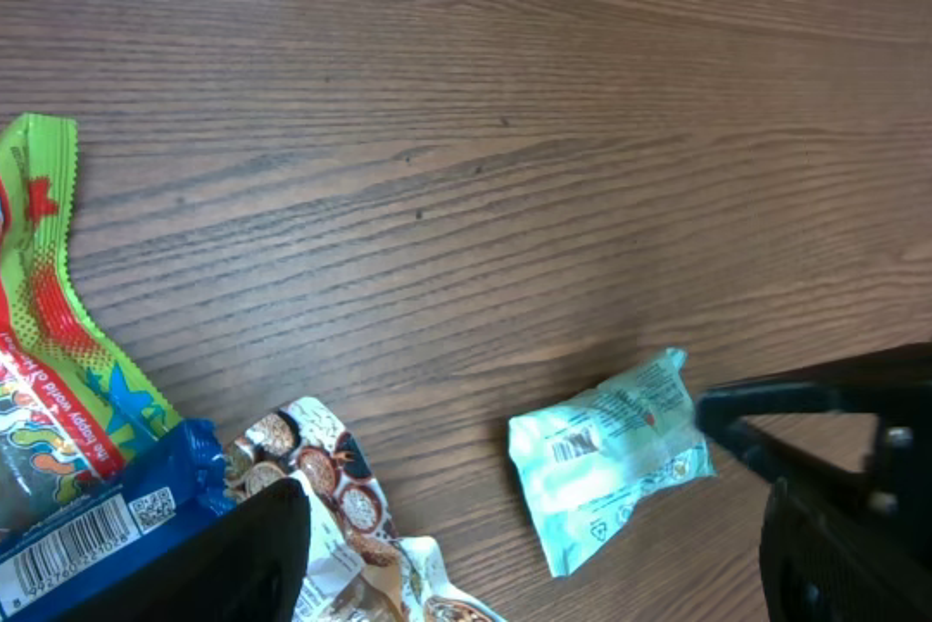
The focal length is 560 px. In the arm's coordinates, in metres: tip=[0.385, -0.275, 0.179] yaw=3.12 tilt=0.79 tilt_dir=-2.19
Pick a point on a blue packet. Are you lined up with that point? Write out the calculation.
Blue packet: pixel (52, 567)
Where the gripper would land, going straight down: (333, 449)
Offset right in the image ≈ -0.084 m
Offset up in the image ≈ -0.033 m
Image right, in the arm's axes = (cos(yaw), sin(yaw)) = (cos(3.12), sin(3.12)) = (-1.000, 0.022)
Image up, in the arm's axes = (-sin(yaw), cos(yaw)) = (-0.022, -1.000)
Move = offset right × image right + offset up × image up = -0.084 × (-1.000, 0.022) + (-0.033) × (-0.022, -1.000) = (0.085, 0.031) m
Target = tip + move = (0.385, -0.275) + (0.085, 0.031) = (0.470, -0.244) m
Distance to move = √(0.085² + 0.031²) = 0.090 m
Lined up (within 0.02 m)? 0.090 ≥ 0.02, so no
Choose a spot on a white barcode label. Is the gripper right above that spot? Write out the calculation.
White barcode label: pixel (102, 529)
Where the gripper would land, going straight down: (333, 449)
Offset right in the image ≈ -0.074 m
Offset up in the image ≈ -0.023 m
Image right, in the arm's axes = (cos(yaw), sin(yaw)) = (cos(3.12), sin(3.12)) = (-1.000, 0.022)
Image up, in the arm's axes = (-sin(yaw), cos(yaw)) = (-0.022, -1.000)
Move = offset right × image right + offset up × image up = -0.074 × (-1.000, 0.022) + (-0.023) × (-0.022, -1.000) = (0.075, 0.021) m
Target = tip + move = (0.385, -0.275) + (0.075, 0.021) = (0.460, -0.254) m
Distance to move = √(0.075² + 0.021²) = 0.078 m
Lined up (within 0.02 m)? 0.078 ≥ 0.02, so no
